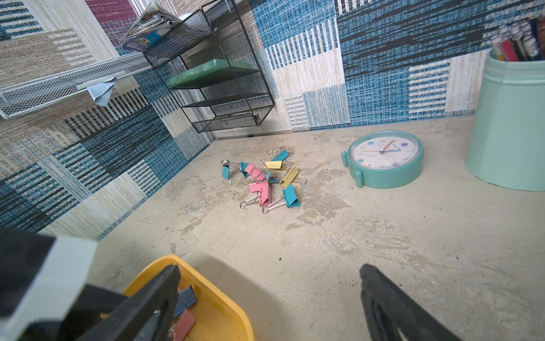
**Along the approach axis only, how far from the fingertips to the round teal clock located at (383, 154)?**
around 11 inches

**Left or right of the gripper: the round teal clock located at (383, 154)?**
right

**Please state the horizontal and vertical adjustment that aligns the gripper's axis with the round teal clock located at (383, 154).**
right: 8 inches; down: 2 inches

